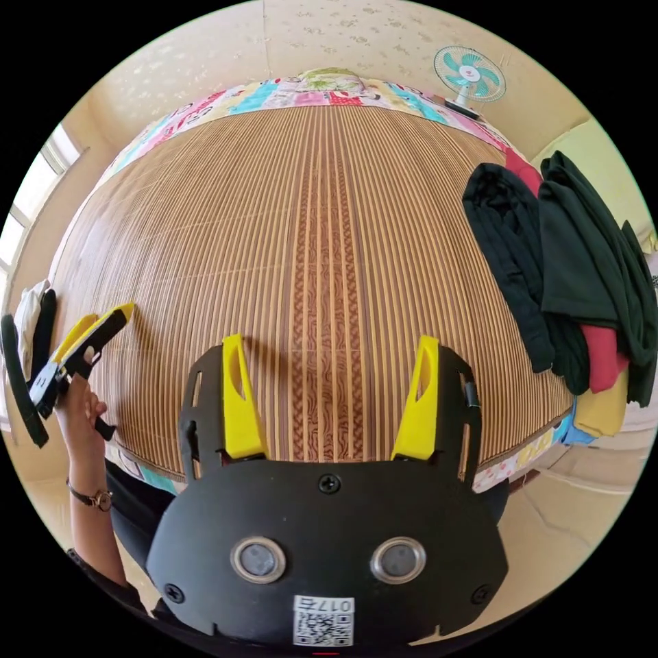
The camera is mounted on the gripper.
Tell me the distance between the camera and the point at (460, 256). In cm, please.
Roughly 17.1 cm.

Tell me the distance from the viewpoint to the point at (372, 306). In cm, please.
Roughly 15.8 cm.

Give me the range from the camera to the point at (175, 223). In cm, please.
Roughly 17.8 cm.

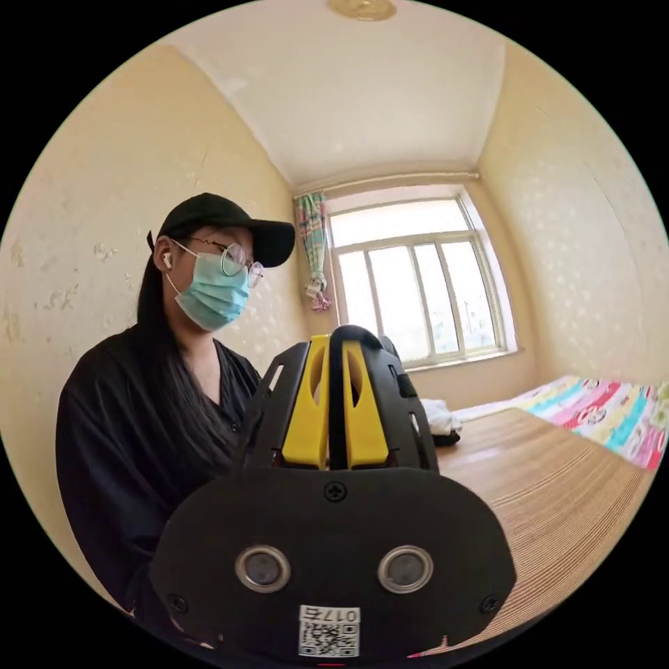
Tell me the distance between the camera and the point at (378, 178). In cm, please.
Roughly 150.6 cm.

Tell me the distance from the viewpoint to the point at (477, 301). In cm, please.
Roughly 152.6 cm.

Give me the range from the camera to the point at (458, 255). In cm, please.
Roughly 158.1 cm.

